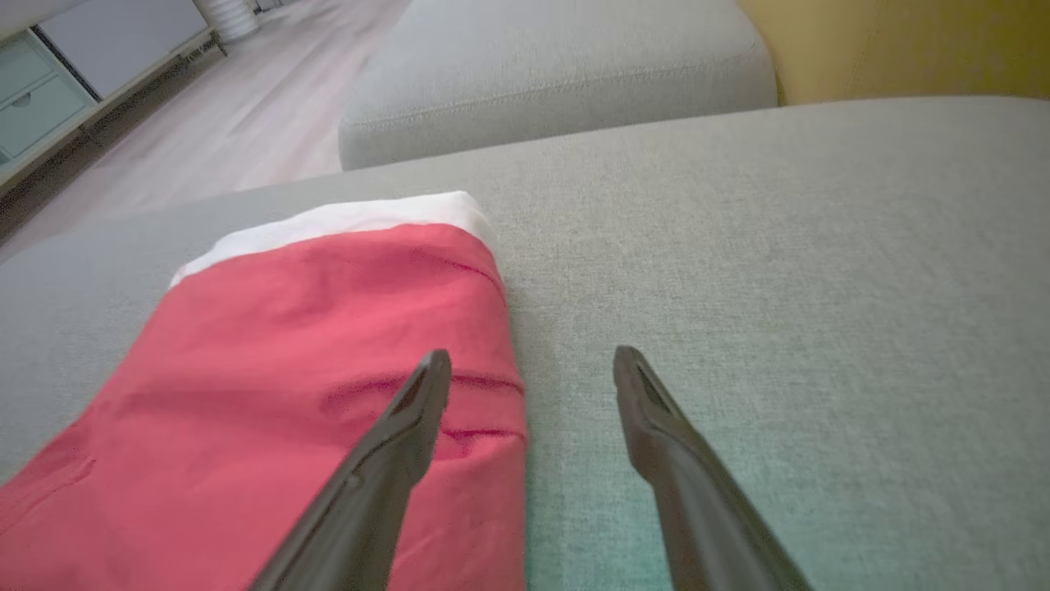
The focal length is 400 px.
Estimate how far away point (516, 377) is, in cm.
14.3
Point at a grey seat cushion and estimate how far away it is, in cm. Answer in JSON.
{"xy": [494, 72], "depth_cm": 47.6}
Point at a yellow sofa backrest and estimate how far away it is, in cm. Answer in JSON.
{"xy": [855, 48], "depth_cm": 37.0}
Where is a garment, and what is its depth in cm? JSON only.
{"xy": [154, 503], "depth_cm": 11.4}
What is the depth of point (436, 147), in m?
0.501
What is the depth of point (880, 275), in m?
0.173
